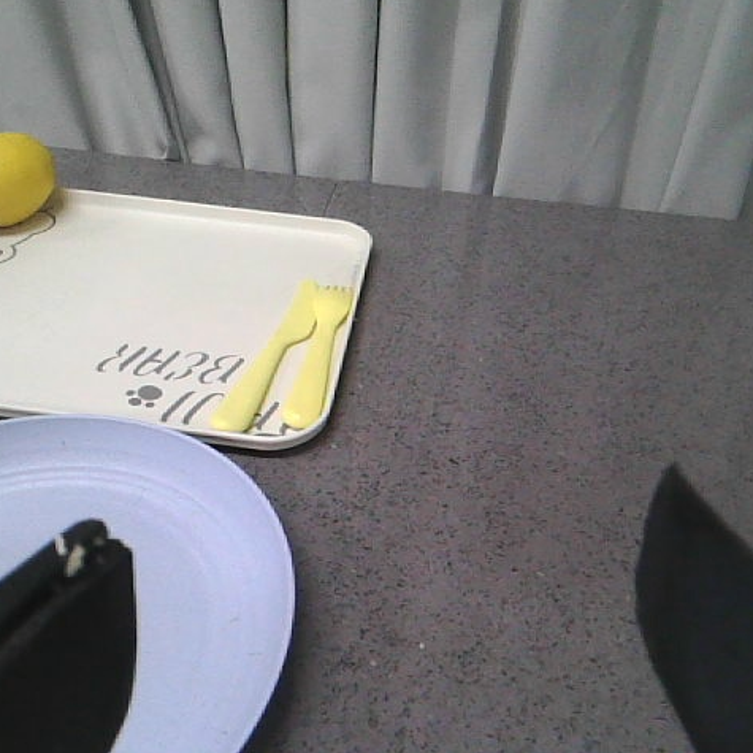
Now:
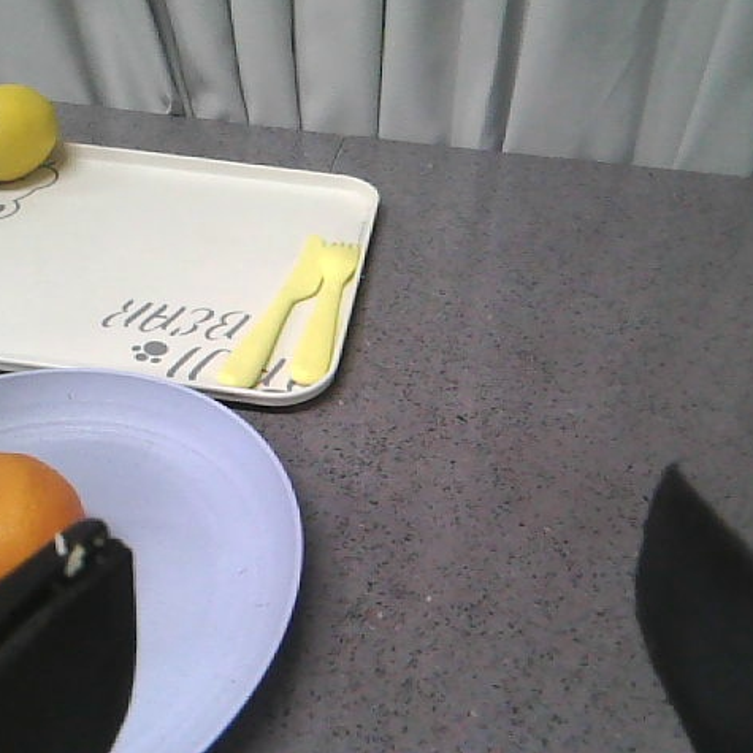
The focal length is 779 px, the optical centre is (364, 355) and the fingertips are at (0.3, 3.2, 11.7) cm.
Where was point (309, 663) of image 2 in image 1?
[301, 713]
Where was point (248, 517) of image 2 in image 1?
[240, 563]
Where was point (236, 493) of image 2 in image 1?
[229, 539]
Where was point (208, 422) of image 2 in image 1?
[200, 467]
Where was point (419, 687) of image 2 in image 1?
[412, 737]
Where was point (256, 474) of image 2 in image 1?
[247, 519]
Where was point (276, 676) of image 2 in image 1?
[268, 727]
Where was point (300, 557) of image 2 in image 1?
[292, 604]
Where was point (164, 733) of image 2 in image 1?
out of view
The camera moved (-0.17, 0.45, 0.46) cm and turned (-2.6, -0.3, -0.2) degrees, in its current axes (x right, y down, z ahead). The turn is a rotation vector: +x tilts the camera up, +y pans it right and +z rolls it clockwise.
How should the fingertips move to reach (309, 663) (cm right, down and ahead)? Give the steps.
Same point in image 1: (301, 713)
Lens distortion: small
Without the rotation = (301, 713) rotated by (2.6, 0.3, 0.2) degrees = (305, 671)
Parallax in y = 671 − 663 = 8 px, too small to triangulate
Depth ≈ 30.9 cm
Right of the camera = (x − centre x) × depth ÷ focal length = (309 − 364) × 30.9 ÷ 779 = -2.2 cm
Down from the camera = (y − centre y) × depth ÷ focal length = (663 − 355) × 30.9 ÷ 779 = 12.2 cm
Offset = (right, down, depth) − fingertips = (-2.2, 12.2, 30.9) − (0.3, 3.2, 11.7) = (-2.5, 9.0, 19.2) cm
Between the fingers? no
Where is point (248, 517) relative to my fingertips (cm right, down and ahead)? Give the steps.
Same point in image 1: (240, 563)
Lens distortion: small
Without the rotation = (240, 563) rotated by (2.6, 0.3, 0.2) degrees = (245, 525)
Parallax in y = 525 − 517 = 8 px, too small to triangulate
Depth ≈ 34.3 cm
Right of the camera = (x − centre x) × depth ÷ focal length = (248 − 364) × 34.3 ÷ 779 = -5.1 cm
Down from the camera = (y − centre y) × depth ÷ focal length = (517 − 355) × 34.3 ÷ 779 = 7.1 cm
Offset = (right, down, depth) − fingertips = (-5.1, 7.1, 34.3) − (0.3, 3.2, 11.7) = (-5.4, 3.9, 22.6) cm
Between the fingers? no
